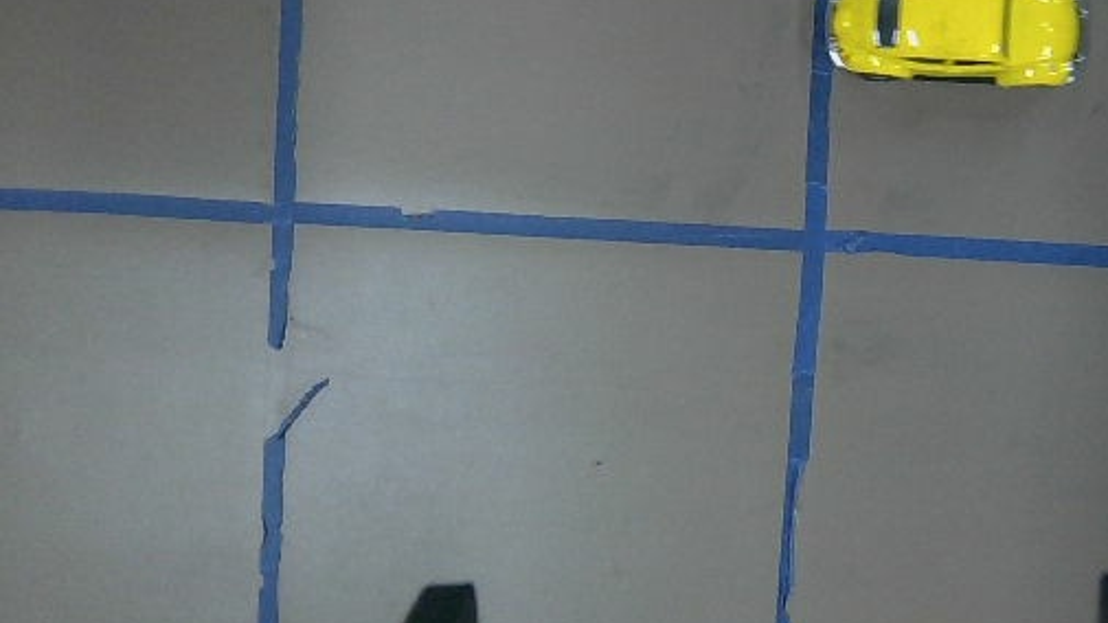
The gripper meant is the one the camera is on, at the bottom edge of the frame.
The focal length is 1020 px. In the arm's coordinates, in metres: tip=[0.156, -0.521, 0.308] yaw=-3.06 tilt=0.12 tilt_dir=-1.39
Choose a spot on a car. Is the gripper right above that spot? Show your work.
Car: pixel (900, 23)
Spot straight below the gripper: (743, 361)
Offset right in the image ≈ 0.070 m
Offset up in the image ≈ 0.149 m
Image right, in the arm's axes = (cos(yaw), sin(yaw)) = (cos(-3.06), sin(-3.06)) = (-0.997, -0.082)
Image up, in the arm's axes = (-sin(yaw), cos(yaw)) = (0.082, -0.997)
Move = offset right · image right + offset up · image up = 0.070 · (-0.997, -0.082) + 0.149 · (0.082, -0.997) = (-0.058, -0.154) m
New position = tip + move = (0.156, -0.521) + (-0.058, -0.154) = (0.098, -0.675) m
Distance to move = √((-0.058)² + (-0.154)²) = 0.165 m
Lined up (within 0.02 m)? 0.165 ≥ 0.02, so no
